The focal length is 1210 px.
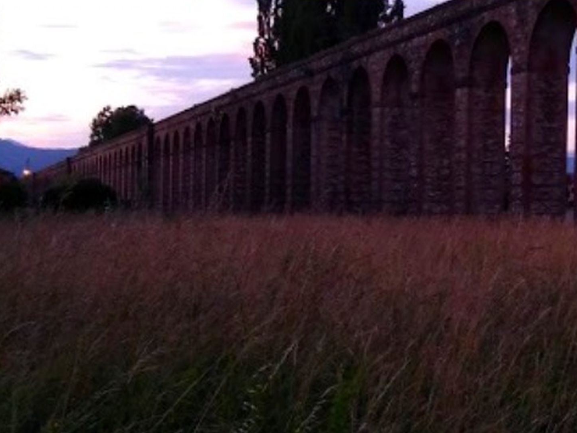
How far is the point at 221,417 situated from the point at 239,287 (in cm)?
153

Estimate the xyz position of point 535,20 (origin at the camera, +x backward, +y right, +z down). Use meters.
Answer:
(-20.46, 4.20, -3.32)

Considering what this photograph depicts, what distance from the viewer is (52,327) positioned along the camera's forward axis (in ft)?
15.5

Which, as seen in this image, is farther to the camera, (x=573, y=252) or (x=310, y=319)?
(x=573, y=252)

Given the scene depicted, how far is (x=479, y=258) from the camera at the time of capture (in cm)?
818

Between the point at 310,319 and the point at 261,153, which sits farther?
the point at 261,153

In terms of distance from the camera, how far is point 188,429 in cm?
402

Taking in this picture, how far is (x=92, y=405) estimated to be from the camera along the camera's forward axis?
13.2ft

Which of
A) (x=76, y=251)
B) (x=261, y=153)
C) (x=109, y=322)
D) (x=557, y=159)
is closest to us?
(x=109, y=322)

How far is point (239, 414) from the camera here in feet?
13.7

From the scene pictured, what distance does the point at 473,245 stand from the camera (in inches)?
365

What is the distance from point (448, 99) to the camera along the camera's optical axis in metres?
26.0

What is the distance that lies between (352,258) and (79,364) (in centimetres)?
308

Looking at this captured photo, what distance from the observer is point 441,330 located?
5.01 meters

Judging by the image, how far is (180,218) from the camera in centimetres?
940

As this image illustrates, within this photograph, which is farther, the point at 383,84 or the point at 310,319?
the point at 383,84

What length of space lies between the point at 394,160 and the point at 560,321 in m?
23.1

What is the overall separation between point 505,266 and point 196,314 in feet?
9.11

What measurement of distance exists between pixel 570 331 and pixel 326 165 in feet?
90.5

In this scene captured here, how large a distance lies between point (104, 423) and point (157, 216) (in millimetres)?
5543

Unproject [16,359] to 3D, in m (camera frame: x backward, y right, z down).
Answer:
(-4.23, -0.95, 0.50)

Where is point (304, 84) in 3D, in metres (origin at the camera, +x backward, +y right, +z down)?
(-34.68, 0.47, -3.79)

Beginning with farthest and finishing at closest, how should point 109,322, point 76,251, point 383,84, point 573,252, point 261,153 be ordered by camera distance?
point 261,153 > point 383,84 > point 573,252 > point 76,251 > point 109,322
